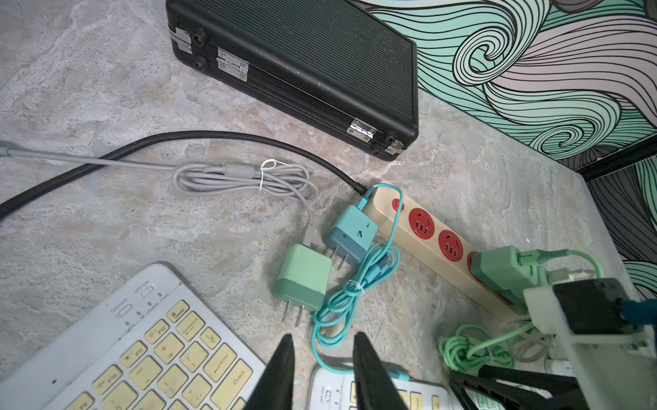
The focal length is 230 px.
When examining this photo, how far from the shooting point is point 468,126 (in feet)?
1.574

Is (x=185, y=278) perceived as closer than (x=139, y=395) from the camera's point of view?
No

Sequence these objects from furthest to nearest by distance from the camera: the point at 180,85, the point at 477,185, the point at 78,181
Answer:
1. the point at 477,185
2. the point at 180,85
3. the point at 78,181

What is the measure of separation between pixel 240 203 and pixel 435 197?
0.282 metres

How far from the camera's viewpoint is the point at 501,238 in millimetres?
375

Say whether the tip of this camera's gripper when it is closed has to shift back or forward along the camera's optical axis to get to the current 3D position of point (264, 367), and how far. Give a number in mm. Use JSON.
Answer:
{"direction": "forward", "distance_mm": 89}

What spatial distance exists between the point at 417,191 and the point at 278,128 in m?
0.215

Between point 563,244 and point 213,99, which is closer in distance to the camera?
point 213,99

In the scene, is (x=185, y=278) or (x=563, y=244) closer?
(x=185, y=278)

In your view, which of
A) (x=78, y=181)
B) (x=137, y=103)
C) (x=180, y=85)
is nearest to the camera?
(x=78, y=181)

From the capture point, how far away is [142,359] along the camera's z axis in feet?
0.529

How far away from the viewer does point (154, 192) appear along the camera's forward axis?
207 mm

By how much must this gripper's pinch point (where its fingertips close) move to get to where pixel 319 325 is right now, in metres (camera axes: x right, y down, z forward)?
(-0.005, 0.048, 0.113)

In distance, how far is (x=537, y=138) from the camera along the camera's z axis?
1.912 feet

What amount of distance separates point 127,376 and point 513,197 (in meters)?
0.581

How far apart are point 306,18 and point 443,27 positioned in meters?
0.283

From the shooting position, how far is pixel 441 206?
35.0cm

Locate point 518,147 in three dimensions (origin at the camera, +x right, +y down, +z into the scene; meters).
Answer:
(0.451, -0.135, 0.531)

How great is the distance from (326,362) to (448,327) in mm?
157

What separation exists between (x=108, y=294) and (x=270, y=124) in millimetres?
215

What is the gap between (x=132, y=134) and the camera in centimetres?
22.0

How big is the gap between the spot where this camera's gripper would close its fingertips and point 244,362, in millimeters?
122

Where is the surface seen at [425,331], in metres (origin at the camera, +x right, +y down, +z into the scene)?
(0.112, 0.127, 0.255)

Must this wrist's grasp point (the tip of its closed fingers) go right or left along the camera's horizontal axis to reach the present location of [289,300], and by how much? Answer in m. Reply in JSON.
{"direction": "left", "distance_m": 0.029}

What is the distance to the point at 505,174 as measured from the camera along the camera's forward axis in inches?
18.09

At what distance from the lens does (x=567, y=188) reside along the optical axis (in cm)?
54.2

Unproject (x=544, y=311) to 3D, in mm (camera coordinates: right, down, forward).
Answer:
(163, 71, 170)
